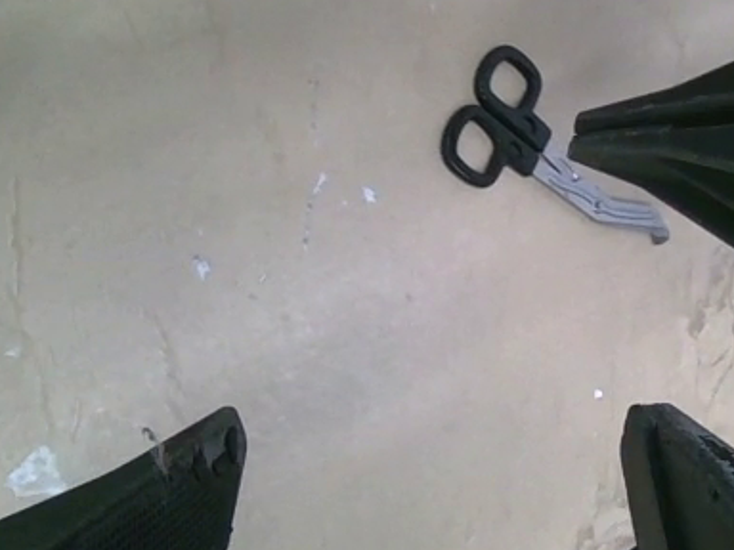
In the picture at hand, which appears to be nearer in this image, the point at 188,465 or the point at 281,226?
the point at 188,465

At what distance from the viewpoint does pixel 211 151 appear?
298mm

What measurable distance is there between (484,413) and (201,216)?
155mm

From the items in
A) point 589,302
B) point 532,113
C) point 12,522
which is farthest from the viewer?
point 589,302

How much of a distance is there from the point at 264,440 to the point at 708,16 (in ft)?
1.017

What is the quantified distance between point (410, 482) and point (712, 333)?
206mm

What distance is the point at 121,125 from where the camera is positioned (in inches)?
11.15

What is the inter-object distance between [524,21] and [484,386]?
16.3 cm

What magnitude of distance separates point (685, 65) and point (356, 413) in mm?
247

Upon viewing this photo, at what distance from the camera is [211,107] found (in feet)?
0.973

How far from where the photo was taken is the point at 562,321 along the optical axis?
0.387m

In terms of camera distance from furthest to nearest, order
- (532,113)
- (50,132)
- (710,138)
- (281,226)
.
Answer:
(532,113), (281,226), (50,132), (710,138)

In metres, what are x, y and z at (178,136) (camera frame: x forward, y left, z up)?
(0.293, 0.063, 0.047)

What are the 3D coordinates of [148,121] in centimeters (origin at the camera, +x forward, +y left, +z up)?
(28.7, 7.1, 5.1)

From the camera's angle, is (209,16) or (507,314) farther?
(507,314)

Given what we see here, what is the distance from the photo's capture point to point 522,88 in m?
0.360

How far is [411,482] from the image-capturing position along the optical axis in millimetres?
355

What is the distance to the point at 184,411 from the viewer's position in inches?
11.99

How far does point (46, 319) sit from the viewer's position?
10.99 inches

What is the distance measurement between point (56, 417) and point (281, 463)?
0.274 feet

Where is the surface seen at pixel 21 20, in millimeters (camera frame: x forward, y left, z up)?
(267, 103, 77)

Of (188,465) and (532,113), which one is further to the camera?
(532,113)

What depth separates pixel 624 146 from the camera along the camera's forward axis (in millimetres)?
254
